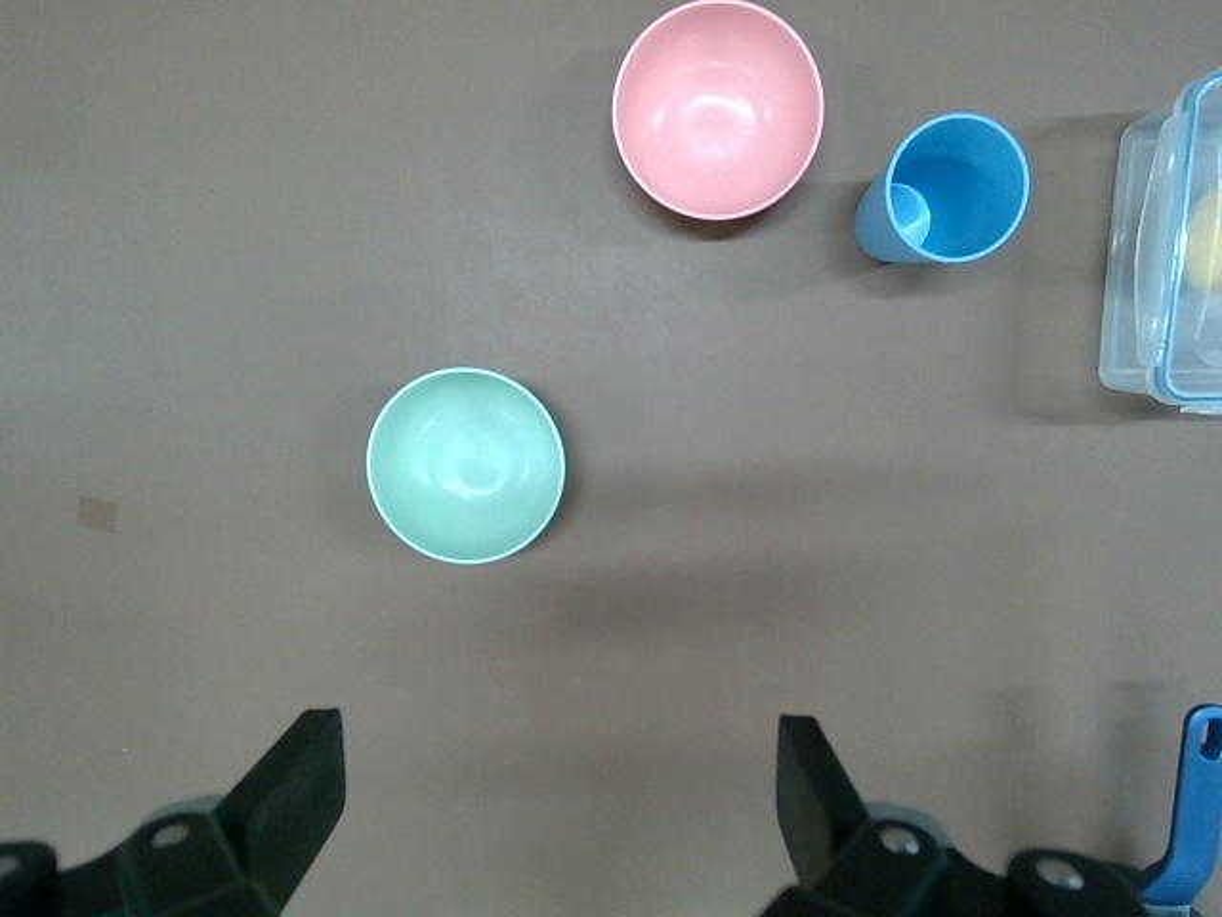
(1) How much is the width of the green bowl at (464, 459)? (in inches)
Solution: 5.4 in
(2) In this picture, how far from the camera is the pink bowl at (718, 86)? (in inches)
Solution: 19.7 in
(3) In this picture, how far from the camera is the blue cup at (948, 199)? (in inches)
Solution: 19.6 in
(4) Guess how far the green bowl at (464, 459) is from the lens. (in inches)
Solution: 21.7 in
